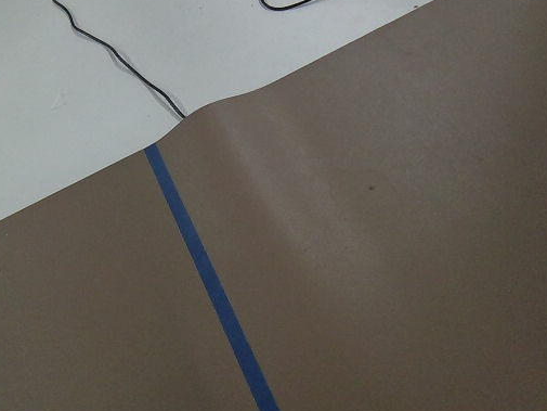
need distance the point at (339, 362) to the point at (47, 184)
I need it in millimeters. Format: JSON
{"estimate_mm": 361}

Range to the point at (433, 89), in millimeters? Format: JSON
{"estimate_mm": 360}

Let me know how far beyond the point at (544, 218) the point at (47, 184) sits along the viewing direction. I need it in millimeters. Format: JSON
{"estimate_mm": 197}

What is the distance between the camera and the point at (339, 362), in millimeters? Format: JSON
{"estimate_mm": 287}

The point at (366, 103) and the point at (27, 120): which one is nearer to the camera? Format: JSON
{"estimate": "point at (366, 103)"}

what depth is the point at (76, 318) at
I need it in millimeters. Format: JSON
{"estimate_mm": 324}

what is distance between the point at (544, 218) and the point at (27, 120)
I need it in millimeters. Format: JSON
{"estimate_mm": 507}

